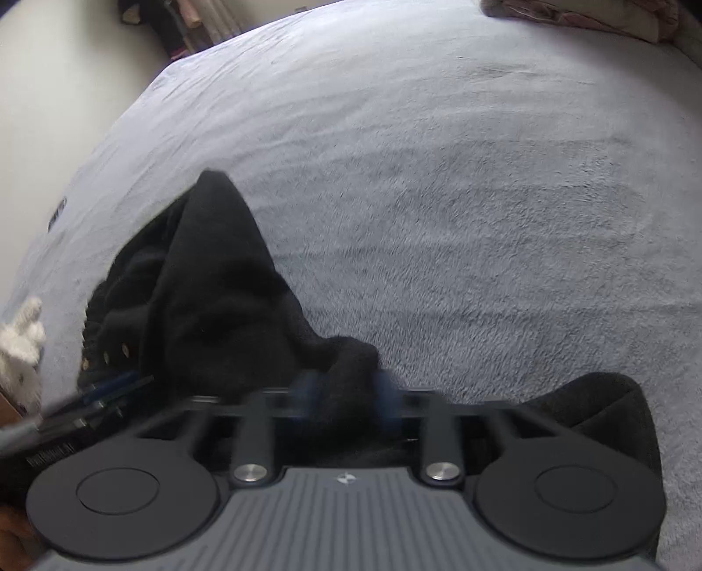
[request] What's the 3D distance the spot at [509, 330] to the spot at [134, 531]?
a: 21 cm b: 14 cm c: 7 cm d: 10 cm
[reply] a
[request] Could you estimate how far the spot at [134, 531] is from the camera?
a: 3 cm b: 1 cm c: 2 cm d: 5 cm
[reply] a
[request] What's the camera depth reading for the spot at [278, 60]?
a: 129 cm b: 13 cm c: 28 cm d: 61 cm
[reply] d
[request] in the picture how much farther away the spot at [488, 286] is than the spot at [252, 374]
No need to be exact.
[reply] 4 cm
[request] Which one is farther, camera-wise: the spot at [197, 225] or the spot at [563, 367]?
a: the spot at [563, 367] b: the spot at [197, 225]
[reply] b
